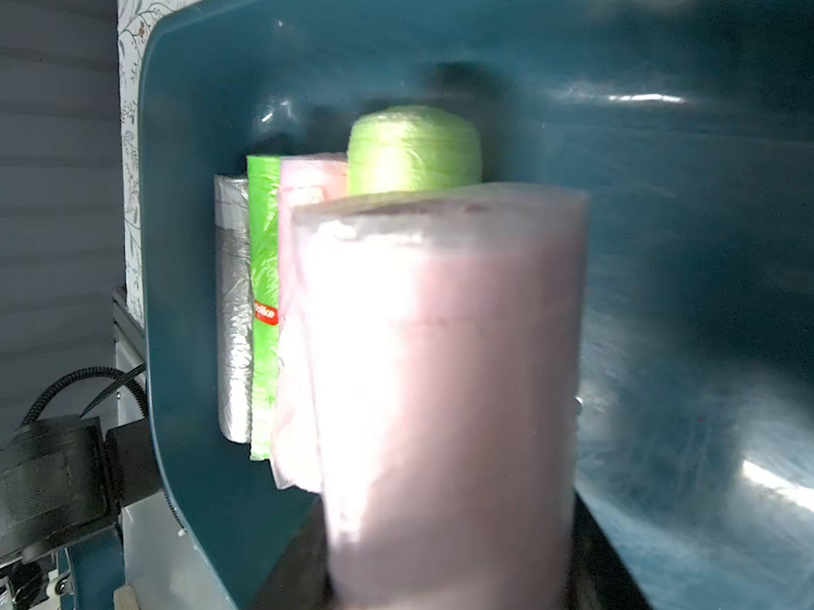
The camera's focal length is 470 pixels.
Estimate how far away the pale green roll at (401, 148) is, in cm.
16.5
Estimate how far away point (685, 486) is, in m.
0.14
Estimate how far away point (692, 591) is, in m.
0.14
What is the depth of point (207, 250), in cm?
27.7
